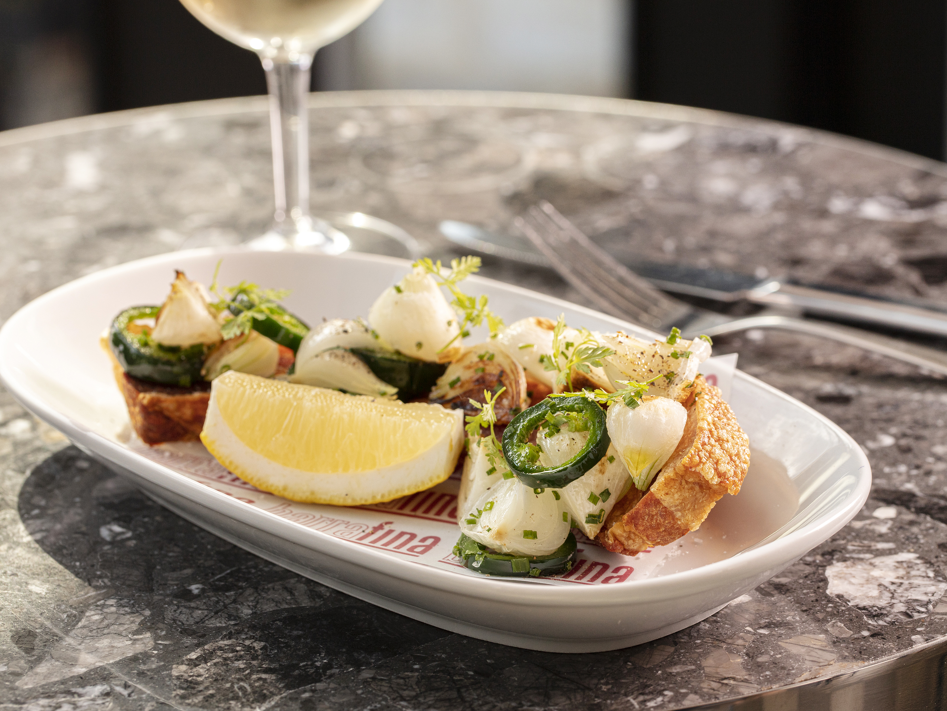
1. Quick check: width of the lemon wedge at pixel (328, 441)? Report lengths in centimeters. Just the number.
3.3
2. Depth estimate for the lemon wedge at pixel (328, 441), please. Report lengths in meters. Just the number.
0.422
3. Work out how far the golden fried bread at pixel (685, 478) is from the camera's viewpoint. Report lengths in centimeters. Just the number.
37.9
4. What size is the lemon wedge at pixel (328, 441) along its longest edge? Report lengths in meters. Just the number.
0.073
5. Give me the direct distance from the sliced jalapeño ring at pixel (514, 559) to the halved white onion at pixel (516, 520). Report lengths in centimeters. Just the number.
1.1
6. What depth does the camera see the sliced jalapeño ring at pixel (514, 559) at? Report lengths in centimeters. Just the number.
37.4
